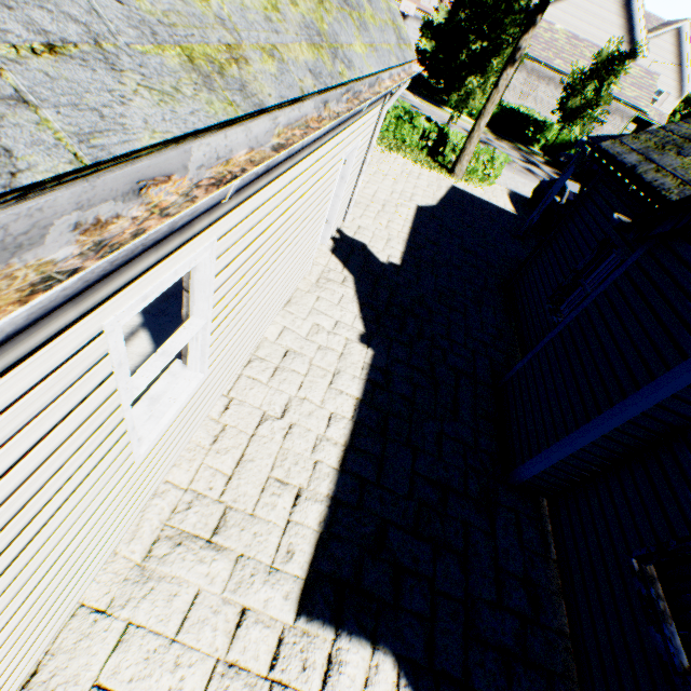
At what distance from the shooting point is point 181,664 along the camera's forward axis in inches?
109

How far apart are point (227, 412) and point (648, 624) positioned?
4787 millimetres

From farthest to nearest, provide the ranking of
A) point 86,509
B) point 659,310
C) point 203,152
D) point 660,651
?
1. point 659,310
2. point 660,651
3. point 86,509
4. point 203,152

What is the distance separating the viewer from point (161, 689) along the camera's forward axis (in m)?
2.66

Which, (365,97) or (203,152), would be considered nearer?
(203,152)

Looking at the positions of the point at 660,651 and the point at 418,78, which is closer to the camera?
the point at 660,651

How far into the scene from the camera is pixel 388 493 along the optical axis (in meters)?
4.32

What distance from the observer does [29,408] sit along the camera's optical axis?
4.78 feet

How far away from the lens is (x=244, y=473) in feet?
12.9

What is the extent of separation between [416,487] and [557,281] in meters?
5.44

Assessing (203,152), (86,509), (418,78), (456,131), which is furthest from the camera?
(418,78)

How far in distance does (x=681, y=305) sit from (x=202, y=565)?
5.45 m

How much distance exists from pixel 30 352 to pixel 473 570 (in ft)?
15.1

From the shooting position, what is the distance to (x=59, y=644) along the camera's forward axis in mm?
2650

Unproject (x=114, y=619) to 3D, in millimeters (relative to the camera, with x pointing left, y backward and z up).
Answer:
(1889, -2832, -2243)

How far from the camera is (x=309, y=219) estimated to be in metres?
5.10

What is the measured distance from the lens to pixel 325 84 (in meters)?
2.57

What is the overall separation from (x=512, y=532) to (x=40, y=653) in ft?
15.9

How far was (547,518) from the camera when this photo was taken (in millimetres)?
4828

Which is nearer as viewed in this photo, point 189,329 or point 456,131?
point 189,329

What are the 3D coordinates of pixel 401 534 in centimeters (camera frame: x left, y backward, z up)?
(-65, -403, -221)

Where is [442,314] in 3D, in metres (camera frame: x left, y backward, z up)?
(-2.09, -7.46, 0.66)

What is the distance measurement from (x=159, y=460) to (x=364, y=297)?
475 centimetres
